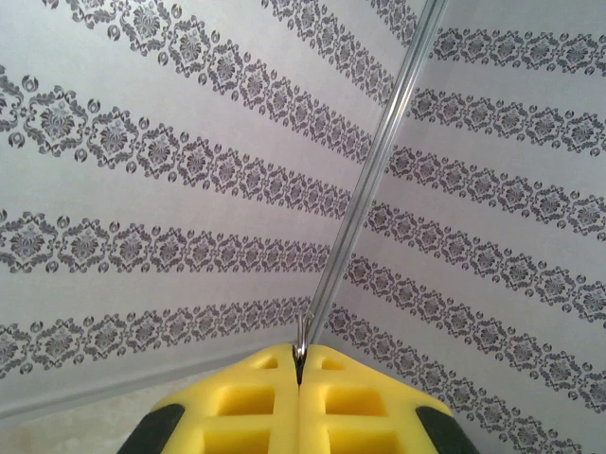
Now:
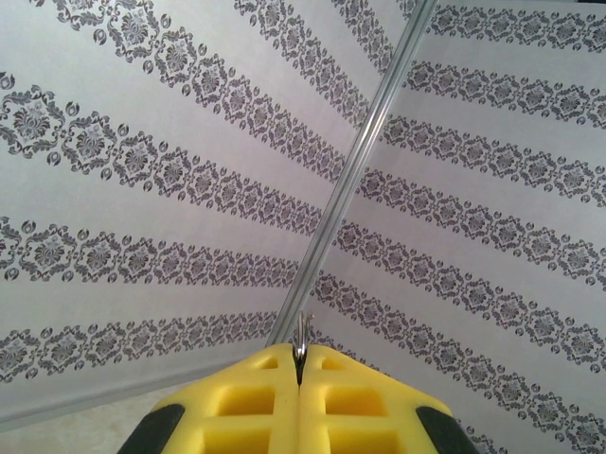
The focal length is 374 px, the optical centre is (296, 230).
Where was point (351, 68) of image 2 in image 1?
[372, 43]
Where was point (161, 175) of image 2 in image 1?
[184, 165]
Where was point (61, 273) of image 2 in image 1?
[96, 265]
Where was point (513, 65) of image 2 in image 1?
[551, 21]
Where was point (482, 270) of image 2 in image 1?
[523, 245]
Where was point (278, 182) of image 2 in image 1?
[303, 165]
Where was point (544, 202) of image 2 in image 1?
[590, 168]
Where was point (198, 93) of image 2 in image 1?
[214, 81]
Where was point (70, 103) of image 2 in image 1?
[91, 100]
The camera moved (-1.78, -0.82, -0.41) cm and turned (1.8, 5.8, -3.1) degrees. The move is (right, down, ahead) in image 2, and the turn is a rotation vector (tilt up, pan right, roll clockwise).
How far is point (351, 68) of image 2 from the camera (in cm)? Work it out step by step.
Same point in image 1: (372, 43)
Lens distortion: small
With the camera's turn undone = (372, 43) rotated by (-1.8, -5.8, 3.1) degrees = (342, 64)
Shift in x = 342 - 351 = -9 px, too small to triangulate
Depth ~ 75.4 cm
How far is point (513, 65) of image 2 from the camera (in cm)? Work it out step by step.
Same point in image 1: (551, 21)
Lens distortion: small
With the camera's turn undone = (551, 21) rotated by (-1.8, -5.8, 3.1) degrees = (505, 60)
Shift in x = 505 - 513 = -8 px, too small to triangulate
Depth ~ 75.2 cm
